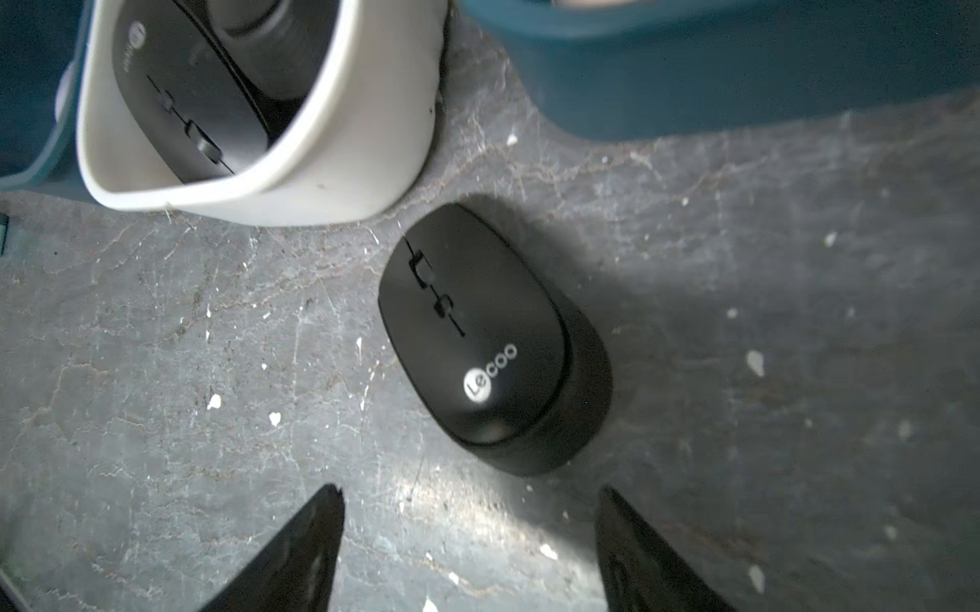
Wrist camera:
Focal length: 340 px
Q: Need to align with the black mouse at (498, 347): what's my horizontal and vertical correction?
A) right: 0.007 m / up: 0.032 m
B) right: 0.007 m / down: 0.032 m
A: A
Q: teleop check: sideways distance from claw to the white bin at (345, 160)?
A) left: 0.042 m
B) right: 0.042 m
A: A
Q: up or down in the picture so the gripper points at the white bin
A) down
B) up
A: B
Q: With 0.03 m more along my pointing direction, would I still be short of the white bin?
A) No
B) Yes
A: B
